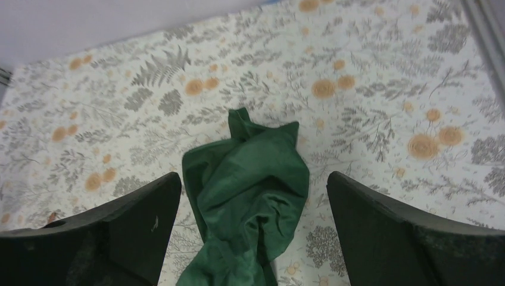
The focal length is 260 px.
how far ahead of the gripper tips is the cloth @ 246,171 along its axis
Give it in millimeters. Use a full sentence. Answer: The cloth @ 246,171 lies ahead of the gripper tips, along the gripper axis, by 150 mm.
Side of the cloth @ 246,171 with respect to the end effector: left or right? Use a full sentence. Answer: Relative to my fingers, the cloth @ 246,171 is on my left.
